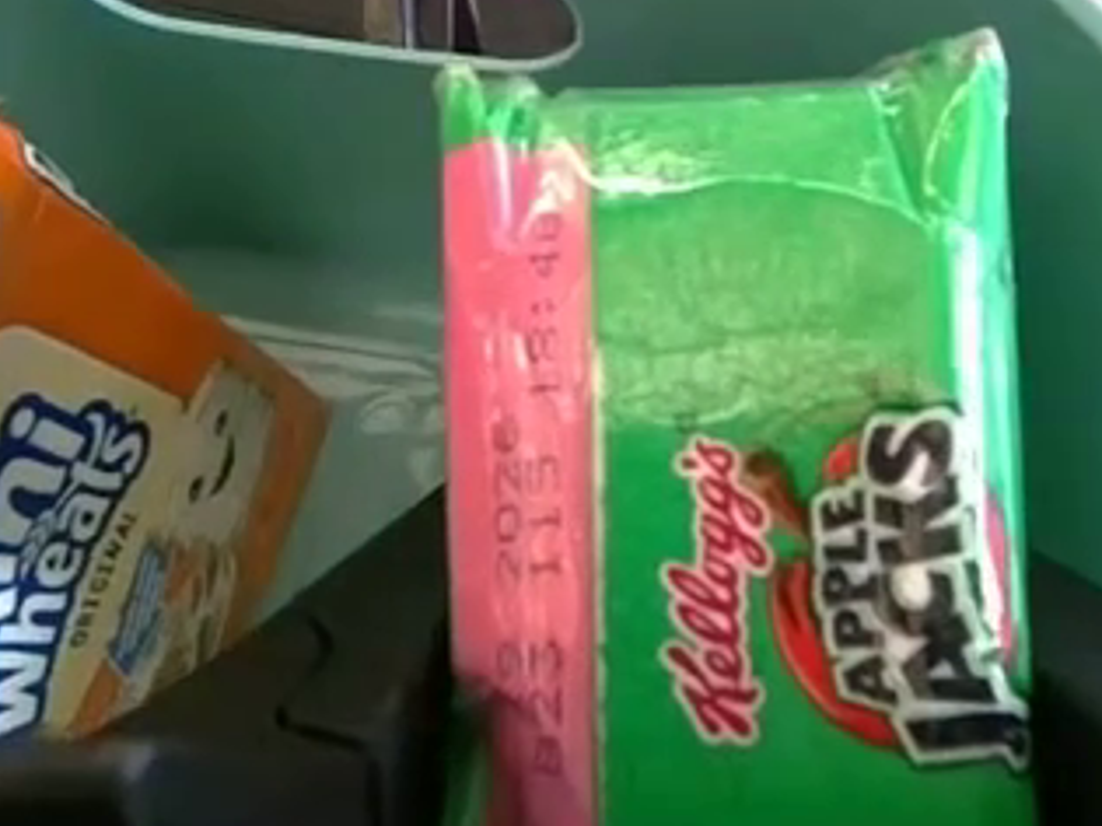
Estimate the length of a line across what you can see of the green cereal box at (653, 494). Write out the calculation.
Actual size ≈ 3.5 cm
Opposite edges: (451, 495), (1021, 493)
Size in pixels = √((1021 − 451)² + (495 − 493)²) = 570 px
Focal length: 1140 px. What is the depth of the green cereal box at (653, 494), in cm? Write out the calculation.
Distance = focal length × actual size ÷ size in pixels = 1140 × 3.5 ÷ 570 = 7.0 cm
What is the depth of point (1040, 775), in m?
0.069
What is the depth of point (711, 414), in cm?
7.0
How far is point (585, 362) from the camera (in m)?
0.071
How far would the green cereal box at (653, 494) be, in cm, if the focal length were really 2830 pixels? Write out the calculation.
Distance = focal length × actual size ÷ size in pixels = 2830 × 3.5 ÷ 570 = 17.4 cm
